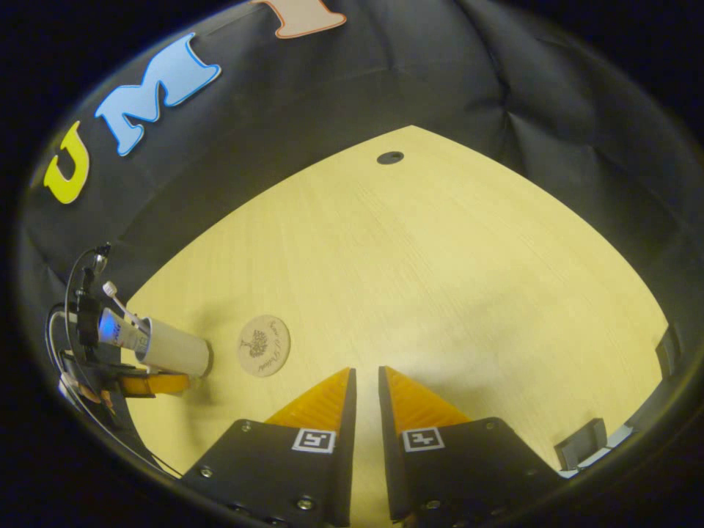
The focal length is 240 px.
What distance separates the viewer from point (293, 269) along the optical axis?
0.375 m

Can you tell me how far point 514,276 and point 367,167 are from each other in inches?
15.57

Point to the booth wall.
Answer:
(354, 95)

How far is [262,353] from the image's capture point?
11.42 inches

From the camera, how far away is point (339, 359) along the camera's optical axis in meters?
0.251

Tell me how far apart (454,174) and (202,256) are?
1.971 feet

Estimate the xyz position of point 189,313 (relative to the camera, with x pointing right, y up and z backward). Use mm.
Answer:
(-338, -105, -407)

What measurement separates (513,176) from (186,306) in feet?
2.308

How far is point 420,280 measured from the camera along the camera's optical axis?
277mm

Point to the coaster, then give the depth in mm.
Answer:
(264, 345), 297 mm

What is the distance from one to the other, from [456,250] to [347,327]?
173mm

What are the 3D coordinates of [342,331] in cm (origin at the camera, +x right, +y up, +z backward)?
(-1.2, -8.9, -27.5)

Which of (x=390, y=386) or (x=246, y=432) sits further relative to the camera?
(x=390, y=386)

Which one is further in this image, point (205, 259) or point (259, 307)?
point (205, 259)

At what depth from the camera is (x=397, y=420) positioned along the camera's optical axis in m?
0.080

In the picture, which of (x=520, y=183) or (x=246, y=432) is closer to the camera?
(x=246, y=432)

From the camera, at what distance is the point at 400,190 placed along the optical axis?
40.0 centimetres

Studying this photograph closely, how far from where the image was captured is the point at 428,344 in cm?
22.6

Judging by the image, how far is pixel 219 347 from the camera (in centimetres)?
32.7
